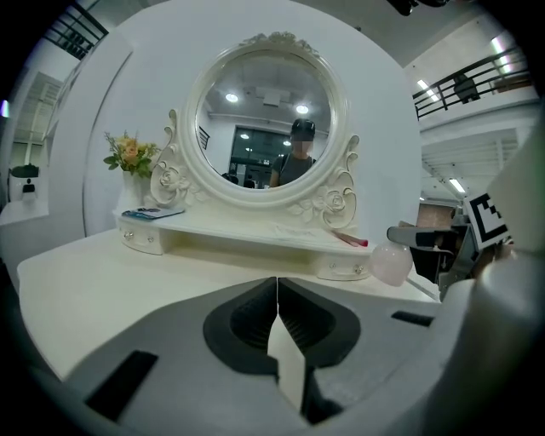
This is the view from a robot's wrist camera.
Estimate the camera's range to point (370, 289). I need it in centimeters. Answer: 23.5 cm
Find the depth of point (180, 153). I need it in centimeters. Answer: 30.1 cm
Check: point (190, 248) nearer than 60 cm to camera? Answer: yep
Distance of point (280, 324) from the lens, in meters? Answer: 0.151 m
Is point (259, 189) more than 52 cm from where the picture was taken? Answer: nope
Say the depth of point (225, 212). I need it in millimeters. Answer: 348 mm
